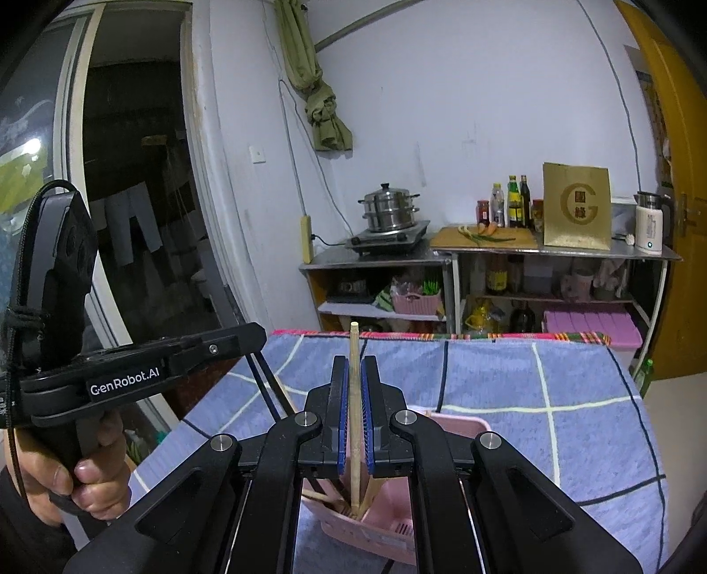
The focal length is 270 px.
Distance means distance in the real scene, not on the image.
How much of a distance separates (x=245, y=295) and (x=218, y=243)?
0.887ft

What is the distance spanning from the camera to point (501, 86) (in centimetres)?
90.5

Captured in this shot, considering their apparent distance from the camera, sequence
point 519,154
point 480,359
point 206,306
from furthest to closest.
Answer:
point 206,306
point 519,154
point 480,359

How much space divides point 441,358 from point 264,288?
940mm

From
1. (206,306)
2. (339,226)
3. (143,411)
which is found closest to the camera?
(143,411)

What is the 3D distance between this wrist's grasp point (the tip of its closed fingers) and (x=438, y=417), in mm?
109

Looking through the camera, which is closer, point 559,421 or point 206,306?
point 559,421

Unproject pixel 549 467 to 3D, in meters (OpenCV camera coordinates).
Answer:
(0.231, 0.200, 0.206)

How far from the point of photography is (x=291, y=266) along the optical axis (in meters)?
1.308

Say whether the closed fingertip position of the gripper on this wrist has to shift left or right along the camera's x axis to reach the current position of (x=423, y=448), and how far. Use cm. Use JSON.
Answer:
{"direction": "right", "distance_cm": 1.9}

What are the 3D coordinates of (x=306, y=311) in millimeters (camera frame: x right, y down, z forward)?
(-240, 77, 1440)

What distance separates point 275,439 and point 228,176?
46.10 inches

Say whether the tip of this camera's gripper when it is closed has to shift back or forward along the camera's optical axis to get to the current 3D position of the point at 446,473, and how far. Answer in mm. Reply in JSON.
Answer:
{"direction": "back", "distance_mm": 75}

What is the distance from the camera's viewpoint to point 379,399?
0.294 feet

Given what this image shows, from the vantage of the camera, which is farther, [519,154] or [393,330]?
[393,330]

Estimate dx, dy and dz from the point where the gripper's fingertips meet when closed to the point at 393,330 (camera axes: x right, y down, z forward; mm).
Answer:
(229, 151, 1376)

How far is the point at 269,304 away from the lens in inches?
48.10

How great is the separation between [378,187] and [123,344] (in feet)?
4.888

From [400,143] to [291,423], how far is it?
155.6 centimetres

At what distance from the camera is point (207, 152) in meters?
0.925

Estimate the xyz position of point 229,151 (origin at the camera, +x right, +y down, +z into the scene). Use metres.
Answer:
(-0.520, -0.614, 0.950)

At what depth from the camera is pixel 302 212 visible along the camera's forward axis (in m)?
1.340

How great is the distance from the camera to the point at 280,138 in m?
1.174

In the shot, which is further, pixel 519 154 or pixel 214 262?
pixel 214 262

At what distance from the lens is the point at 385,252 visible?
117.0cm

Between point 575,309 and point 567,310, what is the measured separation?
47mm

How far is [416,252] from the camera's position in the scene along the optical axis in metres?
1.129
